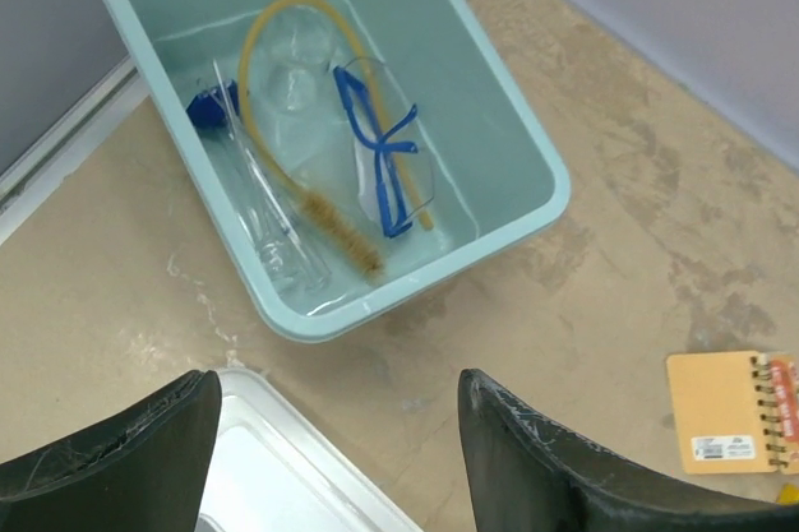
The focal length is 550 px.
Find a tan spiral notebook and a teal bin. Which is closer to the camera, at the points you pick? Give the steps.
Tan spiral notebook: pixel (746, 433), depth ≈ 47.5 cm
Teal bin: pixel (183, 18), depth ≈ 41.4 cm
Depths: 41.4 < 47.5
Closer: teal bin
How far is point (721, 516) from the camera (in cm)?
4.1
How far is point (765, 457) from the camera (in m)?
0.469
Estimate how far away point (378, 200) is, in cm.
43.9
